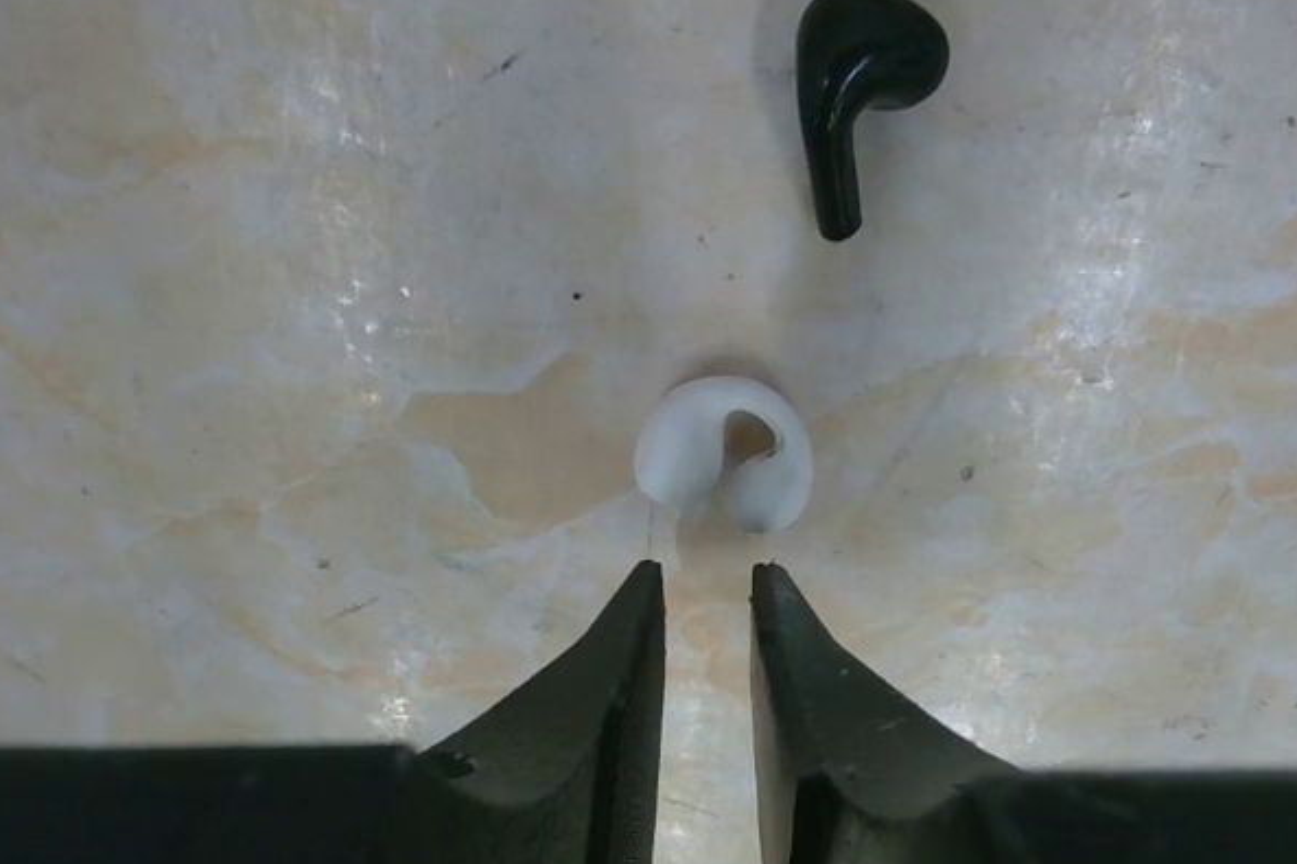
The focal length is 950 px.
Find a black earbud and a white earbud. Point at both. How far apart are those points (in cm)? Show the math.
Black earbud: pixel (860, 73), depth ≈ 11.1 cm
White earbud: pixel (709, 456), depth ≈ 14.9 cm
Difference in the image plane ≈ 4.8 cm
Depth difference = 14.9 − 11.1 = 3.8 cm
Distance = √(difference in the image plane² + depth difference²) = √(4.8² + 3.8²) = 6.1 cm
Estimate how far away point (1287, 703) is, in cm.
17.5
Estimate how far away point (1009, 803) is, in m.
0.03
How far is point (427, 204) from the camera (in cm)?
13.2
